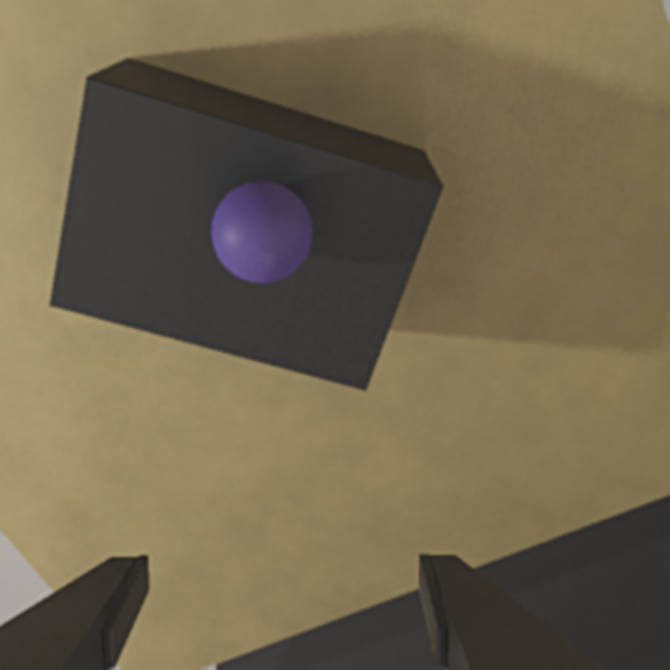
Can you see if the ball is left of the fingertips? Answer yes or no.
yes
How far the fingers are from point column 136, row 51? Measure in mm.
426mm
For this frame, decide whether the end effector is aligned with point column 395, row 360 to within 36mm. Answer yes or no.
no
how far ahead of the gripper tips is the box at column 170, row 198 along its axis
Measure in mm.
299mm
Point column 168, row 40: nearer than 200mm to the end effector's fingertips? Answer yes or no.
no
